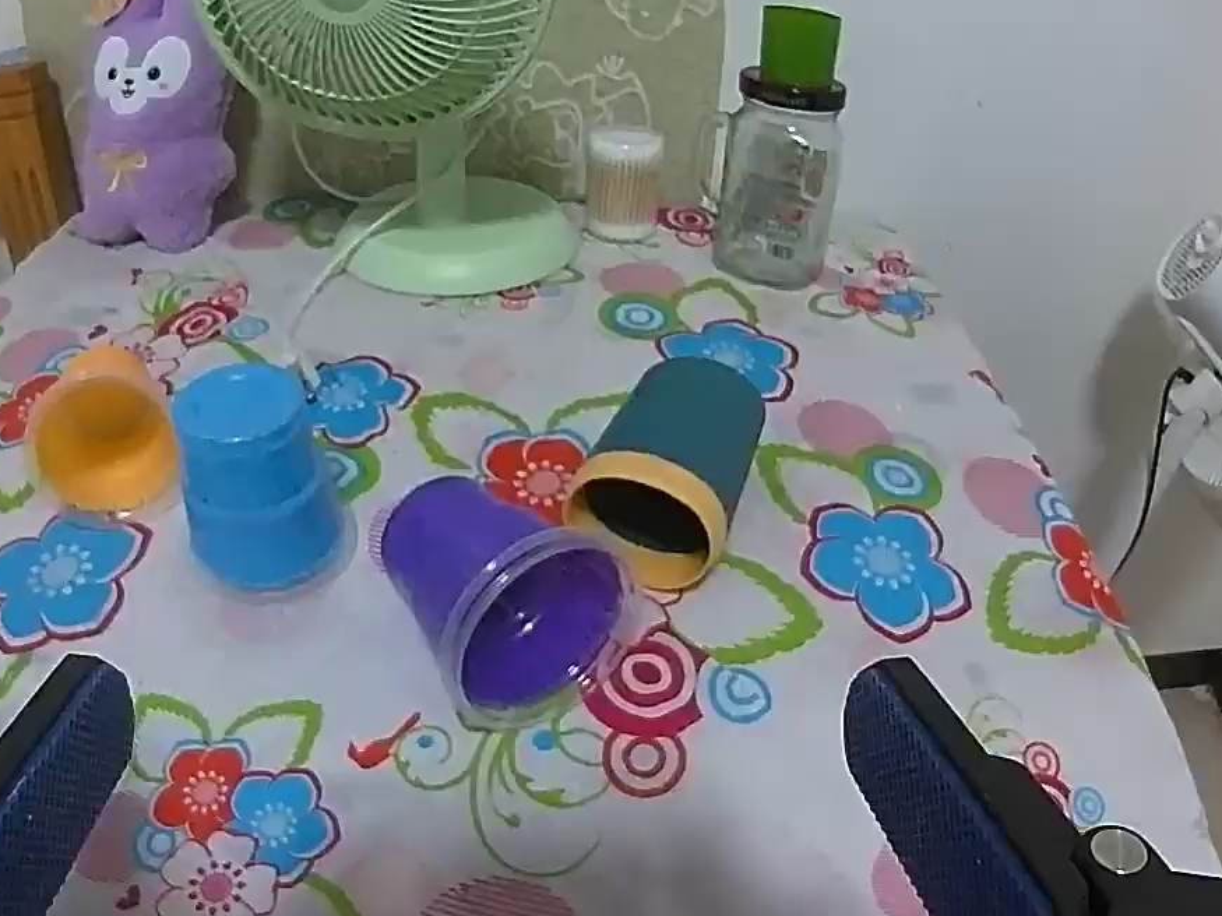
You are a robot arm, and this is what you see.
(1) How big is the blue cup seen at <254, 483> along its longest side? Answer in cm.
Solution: Best guess, 9.2 cm.
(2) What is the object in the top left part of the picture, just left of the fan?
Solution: A purple stuffed toy
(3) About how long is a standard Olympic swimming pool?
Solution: 50 metres
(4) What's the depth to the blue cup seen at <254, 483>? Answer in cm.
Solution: I'd estimate 31.4 cm.
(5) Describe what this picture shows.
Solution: A gripper reaches over a table with a flowery cloth, where several colourful cups lie in front of a fan, a plush toy and a glass jar.
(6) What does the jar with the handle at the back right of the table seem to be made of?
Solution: It seems to be made of clear glass.
